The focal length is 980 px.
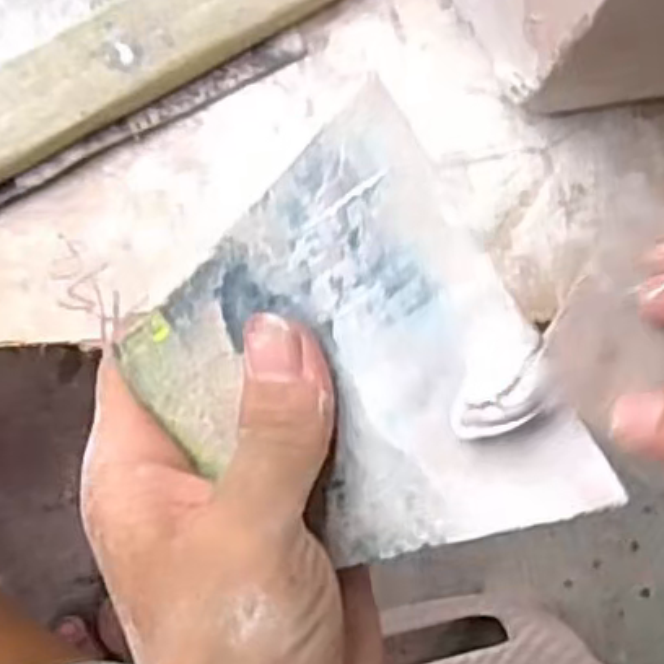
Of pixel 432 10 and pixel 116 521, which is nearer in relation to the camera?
pixel 116 521

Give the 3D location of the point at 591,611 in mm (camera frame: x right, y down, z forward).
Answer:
(173, 186, 642)

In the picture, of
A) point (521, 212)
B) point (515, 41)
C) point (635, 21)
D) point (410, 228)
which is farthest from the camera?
point (521, 212)

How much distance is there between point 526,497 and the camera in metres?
0.239

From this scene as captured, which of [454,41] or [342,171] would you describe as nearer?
[342,171]

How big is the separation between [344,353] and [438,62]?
19.6 cm

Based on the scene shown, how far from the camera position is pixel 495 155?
1.318 feet

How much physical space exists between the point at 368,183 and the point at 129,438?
0.091 metres

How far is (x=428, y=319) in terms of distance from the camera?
0.243 metres

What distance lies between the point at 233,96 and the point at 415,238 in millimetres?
184

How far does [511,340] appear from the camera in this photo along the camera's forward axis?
0.230 metres

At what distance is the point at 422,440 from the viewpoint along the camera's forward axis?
0.247 m

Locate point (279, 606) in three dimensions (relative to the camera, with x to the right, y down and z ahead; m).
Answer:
(-0.012, 0.063, 0.223)

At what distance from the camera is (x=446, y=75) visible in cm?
40.3

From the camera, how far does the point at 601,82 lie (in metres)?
0.352

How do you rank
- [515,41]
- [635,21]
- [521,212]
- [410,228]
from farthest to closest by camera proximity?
[521,212] → [515,41] → [635,21] → [410,228]

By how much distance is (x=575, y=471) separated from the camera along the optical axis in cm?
23.3

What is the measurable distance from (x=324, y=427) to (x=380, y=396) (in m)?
0.017

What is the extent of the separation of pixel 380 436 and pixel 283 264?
0.051 metres

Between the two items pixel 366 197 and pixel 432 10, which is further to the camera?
pixel 432 10

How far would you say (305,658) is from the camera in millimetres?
230

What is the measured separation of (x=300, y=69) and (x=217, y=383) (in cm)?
18.5

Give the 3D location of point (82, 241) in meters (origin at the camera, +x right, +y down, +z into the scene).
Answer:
(-0.098, -0.035, 0.387)
